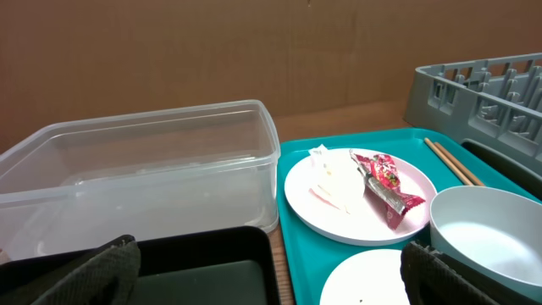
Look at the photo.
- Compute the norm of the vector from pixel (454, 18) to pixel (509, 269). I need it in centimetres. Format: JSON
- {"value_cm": 57.0}
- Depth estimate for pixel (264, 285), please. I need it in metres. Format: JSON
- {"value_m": 0.263}
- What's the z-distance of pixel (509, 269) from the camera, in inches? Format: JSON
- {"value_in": 10.1}
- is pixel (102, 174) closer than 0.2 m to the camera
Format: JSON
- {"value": false}
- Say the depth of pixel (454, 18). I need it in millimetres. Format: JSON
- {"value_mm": 607}
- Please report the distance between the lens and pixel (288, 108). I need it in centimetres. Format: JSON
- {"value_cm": 63.2}
